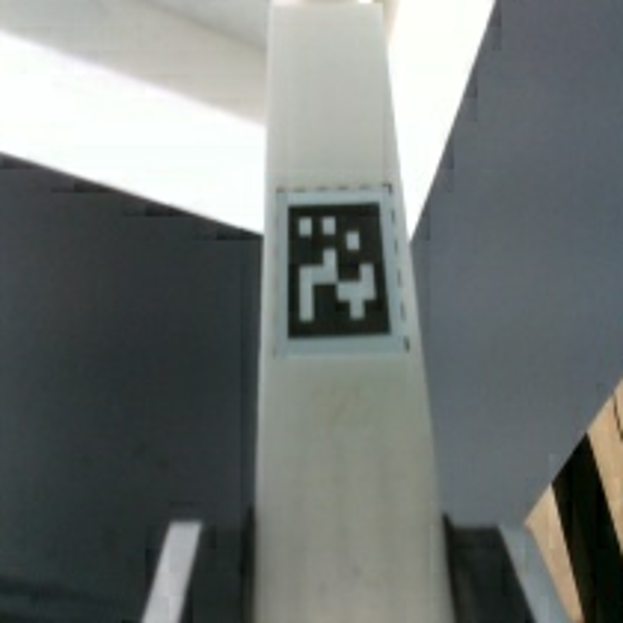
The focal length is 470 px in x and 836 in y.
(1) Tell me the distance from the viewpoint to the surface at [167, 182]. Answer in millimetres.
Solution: 158 mm
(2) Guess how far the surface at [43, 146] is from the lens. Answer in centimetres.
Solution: 15.1 cm
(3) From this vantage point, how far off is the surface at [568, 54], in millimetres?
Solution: 178 mm
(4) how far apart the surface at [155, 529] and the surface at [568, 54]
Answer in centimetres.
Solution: 28.2 cm
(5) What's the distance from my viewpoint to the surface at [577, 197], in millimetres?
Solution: 209 mm
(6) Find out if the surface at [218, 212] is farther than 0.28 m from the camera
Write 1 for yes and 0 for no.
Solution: 0
